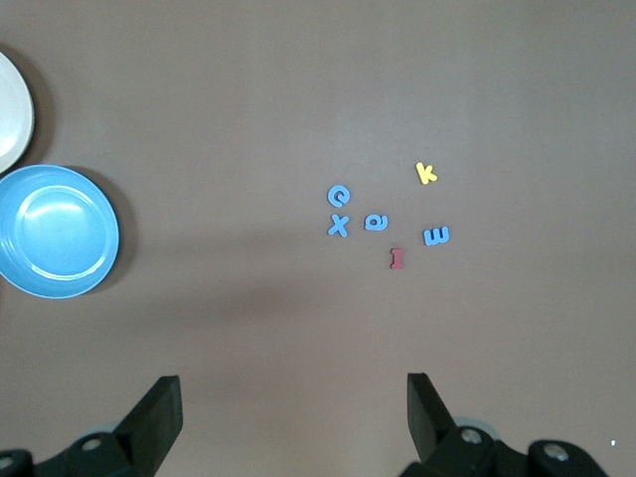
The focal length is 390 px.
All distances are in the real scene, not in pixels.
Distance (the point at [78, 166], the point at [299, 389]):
48.2 cm.
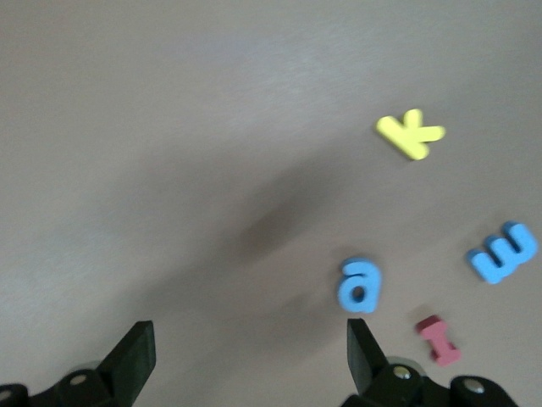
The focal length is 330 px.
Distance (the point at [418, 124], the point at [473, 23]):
6.3 cm.
